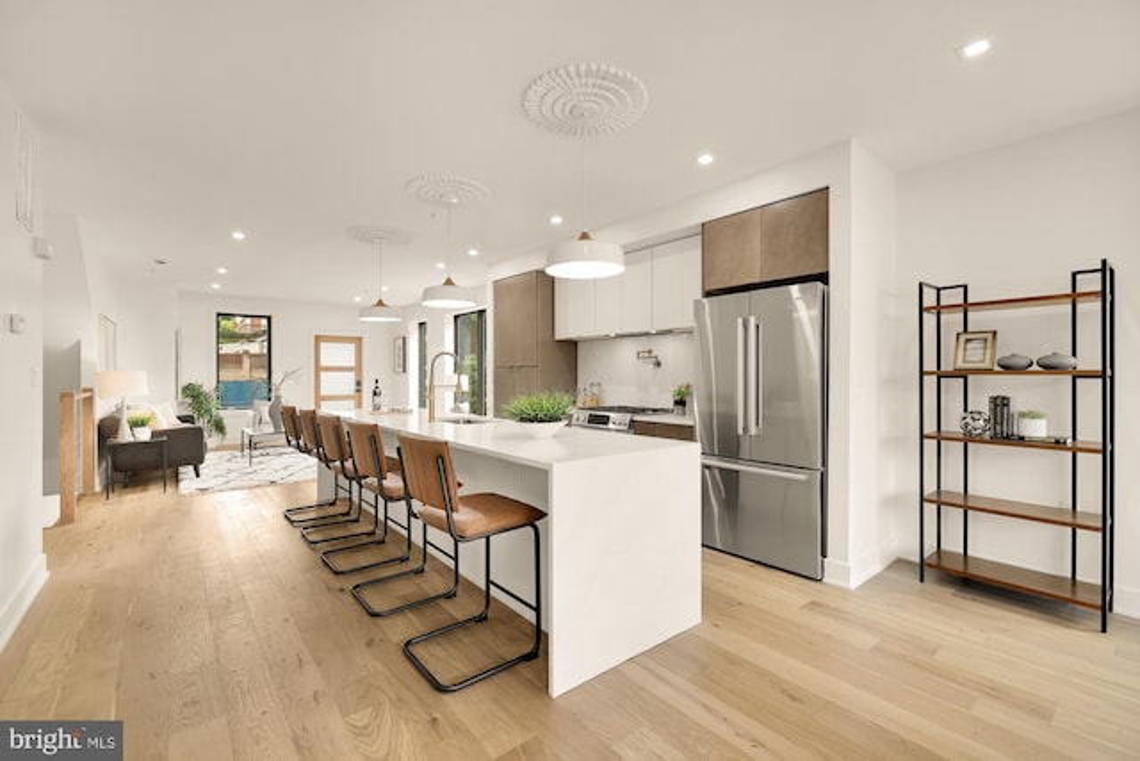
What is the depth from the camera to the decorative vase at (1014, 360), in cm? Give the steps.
Opposite edges: (996, 362), (1033, 362)
Actual size across the view ≈ 20.2 cm
Size in the image = 1033 - 996 = 37 px
Focal length ≈ 530 px
Depth = focal length · actual size / size in the image = 530 · 20.2 / 37 = 289.4 cm
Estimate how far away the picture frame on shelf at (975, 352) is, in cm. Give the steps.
Opposite edges: (954, 350), (996, 350)
Actual size across the view ≈ 24.1 cm
Size in the image = 996 - 954 = 42 px
Depth = focal length · actual size / size in the image = 530 · 24.1 / 42 = 304.1 cm
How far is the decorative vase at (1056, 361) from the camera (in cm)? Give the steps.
Opposite edges: (1035, 361), (1076, 361)
Actual size across the view ≈ 21.0 cm
Size in the image = 1076 - 1035 = 41 px
Depth = focal length · actual size / size in the image = 530 · 21.0 / 41 = 271.5 cm
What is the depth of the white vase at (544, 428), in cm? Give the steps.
Opposite edges: (518, 425), (566, 423)
Actual size across the view ≈ 24.3 cm
Size in the image = √((566 - 518)² + (425 - 423)²) = 48 px
Depth = focal length · actual size / size in the image = 530 · 24.3 / 48 = 268.3 cm
